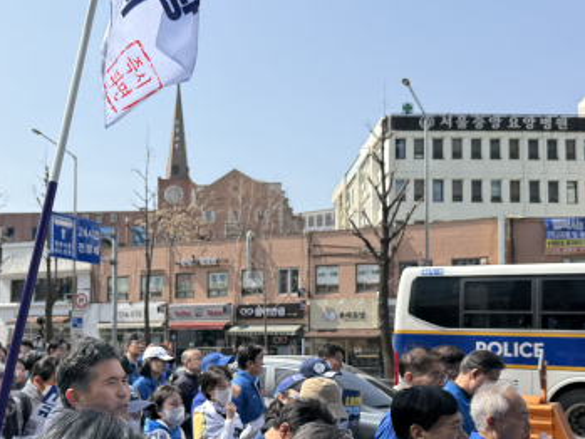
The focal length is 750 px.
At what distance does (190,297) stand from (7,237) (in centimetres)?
2177

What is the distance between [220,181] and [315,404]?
6726 centimetres

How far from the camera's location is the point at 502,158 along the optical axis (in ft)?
203

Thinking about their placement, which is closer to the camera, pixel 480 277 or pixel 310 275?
pixel 480 277

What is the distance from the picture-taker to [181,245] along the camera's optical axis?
45.0 meters

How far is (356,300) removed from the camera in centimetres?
4022

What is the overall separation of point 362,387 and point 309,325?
28498mm

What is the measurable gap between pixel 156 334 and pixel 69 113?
42275 mm

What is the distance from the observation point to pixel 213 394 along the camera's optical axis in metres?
6.98

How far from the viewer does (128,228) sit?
71.1 m

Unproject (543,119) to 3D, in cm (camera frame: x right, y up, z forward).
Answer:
(1989, 781, 6245)

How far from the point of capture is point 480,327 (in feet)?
53.7

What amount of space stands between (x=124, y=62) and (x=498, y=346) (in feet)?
44.6

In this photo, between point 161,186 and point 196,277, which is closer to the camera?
point 196,277

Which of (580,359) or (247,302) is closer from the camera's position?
(580,359)

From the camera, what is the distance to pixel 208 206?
68.4 meters

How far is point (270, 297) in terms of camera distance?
42.2 metres

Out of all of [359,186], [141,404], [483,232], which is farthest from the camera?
[359,186]

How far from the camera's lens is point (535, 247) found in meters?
40.1

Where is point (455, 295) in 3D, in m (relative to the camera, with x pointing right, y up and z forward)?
(3.54, -1.69, 16.69)

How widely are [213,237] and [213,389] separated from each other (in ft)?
186

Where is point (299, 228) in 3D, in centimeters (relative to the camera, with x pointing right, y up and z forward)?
(56, -91, 6936)

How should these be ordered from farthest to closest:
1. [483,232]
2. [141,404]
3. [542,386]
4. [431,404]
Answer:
[483,232] → [542,386] → [141,404] → [431,404]
